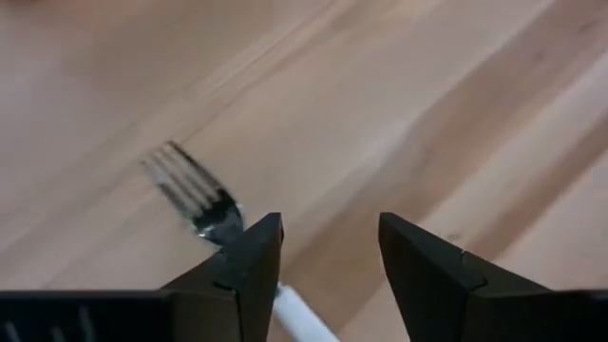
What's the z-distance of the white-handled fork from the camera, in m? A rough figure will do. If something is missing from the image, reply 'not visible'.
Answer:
0.15
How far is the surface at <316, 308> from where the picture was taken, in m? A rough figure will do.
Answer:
0.15
